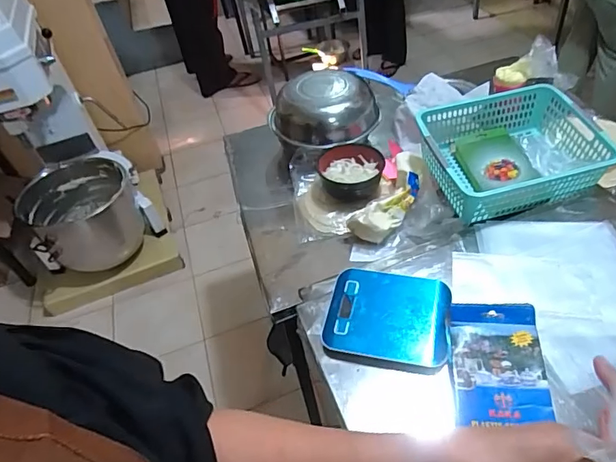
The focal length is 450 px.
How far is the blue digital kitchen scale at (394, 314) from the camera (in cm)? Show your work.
Edge pixels: (325, 316), (448, 336)
Actual size ≈ 18.2 cm
Apparent size = √((448 - 325)² + (336 - 316)²) = 125 px
Depth = focal length × actual size / apparent size = 450 × 18.2 / 125 = 65.5 cm
